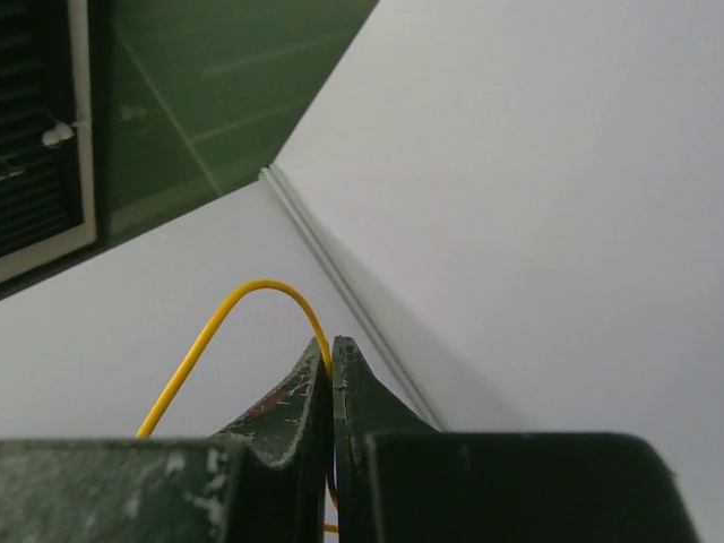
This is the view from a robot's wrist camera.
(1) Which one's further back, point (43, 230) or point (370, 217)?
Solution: Point (43, 230).
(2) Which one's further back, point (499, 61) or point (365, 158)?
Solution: Point (365, 158).
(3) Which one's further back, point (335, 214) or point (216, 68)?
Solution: Point (216, 68).
